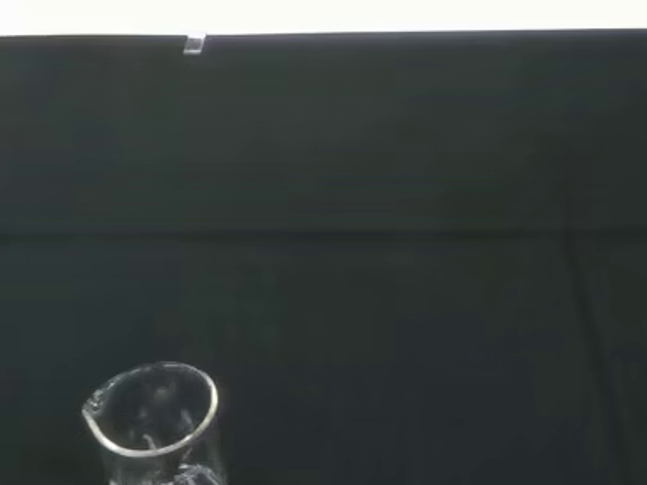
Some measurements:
Question: Going by depth from the camera, is pixel x=629, y=335 the nearer one relative to pixel x=494, y=42? Return a boolean.
Answer: True

Question: Please tell me the depth of pixel x=597, y=159 as seen from the camera. No need to be exact.
Answer: Roughly 896 millimeters.

Question: Report the depth value at pixel x=483, y=482. No need to be exact.
Answer: Roughly 630 millimeters.

Question: What's farther from the viewpoint: pixel x=248, y=306 or pixel x=422, y=136?
Answer: Pixel x=422, y=136.

Question: Any idea how far pixel x=248, y=306 is from pixel x=422, y=136? No need to be exact.
Answer: Roughly 268 millimeters.

Question: How far from the camera would you say pixel x=157, y=35 is? No need to be exact.
Answer: Roughly 1100 millimeters.

